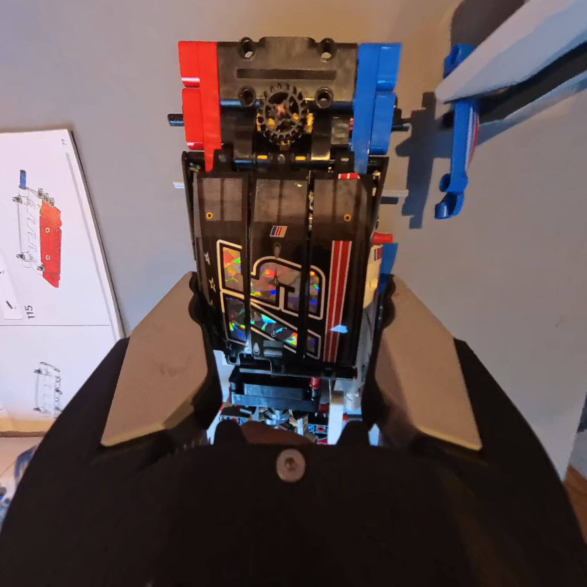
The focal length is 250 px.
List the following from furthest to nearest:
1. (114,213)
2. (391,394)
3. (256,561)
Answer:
(114,213), (391,394), (256,561)

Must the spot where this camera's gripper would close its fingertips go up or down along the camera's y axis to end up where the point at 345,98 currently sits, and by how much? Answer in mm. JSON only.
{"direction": "up", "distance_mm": 65}

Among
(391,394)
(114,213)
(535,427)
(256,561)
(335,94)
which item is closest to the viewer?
(256,561)

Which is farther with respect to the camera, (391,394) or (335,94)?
(335,94)

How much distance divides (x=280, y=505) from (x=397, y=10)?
21.1cm

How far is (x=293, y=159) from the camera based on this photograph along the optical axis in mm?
105

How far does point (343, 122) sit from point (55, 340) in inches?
10.20

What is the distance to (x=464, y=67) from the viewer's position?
9.0 cm

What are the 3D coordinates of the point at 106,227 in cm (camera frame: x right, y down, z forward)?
(-13.1, -4.7, 17.3)

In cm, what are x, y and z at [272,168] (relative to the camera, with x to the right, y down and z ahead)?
(-0.9, -5.4, 10.6)

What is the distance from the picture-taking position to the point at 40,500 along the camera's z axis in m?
0.048

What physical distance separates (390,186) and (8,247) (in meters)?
0.272

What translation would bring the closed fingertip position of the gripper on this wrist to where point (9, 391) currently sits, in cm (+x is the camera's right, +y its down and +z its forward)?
(-24.9, 10.1, 6.4)

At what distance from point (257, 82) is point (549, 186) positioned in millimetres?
176

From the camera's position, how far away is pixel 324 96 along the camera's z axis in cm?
10.1

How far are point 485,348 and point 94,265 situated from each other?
293mm

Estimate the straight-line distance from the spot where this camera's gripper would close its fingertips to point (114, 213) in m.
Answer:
0.131

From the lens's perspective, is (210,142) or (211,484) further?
(210,142)

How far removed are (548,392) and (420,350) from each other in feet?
0.645

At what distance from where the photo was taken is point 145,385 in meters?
0.070

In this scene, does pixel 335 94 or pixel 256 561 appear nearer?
pixel 256 561

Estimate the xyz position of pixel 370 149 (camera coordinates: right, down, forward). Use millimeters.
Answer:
(33, -62, 106)

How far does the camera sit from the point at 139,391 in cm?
6.8

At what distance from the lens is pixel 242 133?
0.105m

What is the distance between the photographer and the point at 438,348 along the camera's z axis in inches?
3.22

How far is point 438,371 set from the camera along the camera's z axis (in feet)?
0.242

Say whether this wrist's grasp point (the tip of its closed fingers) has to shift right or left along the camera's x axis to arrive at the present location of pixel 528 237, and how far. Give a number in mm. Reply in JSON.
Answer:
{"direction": "right", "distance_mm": 150}
